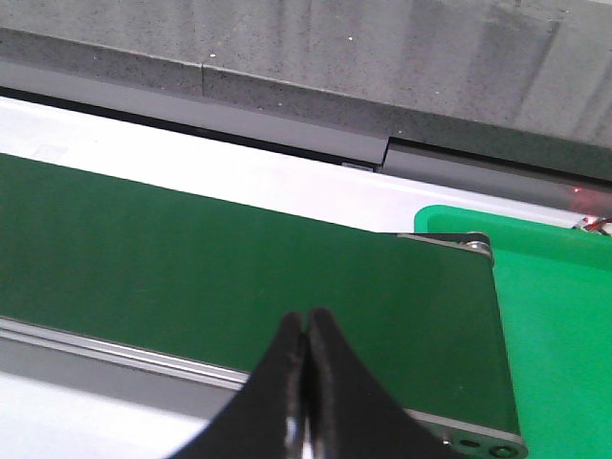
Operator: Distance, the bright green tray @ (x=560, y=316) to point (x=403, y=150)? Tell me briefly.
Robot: Looks like 0.239 m.
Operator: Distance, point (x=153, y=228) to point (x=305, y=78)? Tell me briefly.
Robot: Looks like 0.259 m.
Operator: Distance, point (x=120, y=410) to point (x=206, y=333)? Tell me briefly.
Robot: Looks like 0.087 m.
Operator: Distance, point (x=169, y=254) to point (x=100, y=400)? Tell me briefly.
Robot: Looks like 0.108 m.
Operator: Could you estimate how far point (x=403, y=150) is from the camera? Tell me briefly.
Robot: About 0.555 m.
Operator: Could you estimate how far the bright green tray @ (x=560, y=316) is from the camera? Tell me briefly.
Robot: Roughly 0.432 m.
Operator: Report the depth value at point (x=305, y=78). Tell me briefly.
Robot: Estimated at 0.525 m.
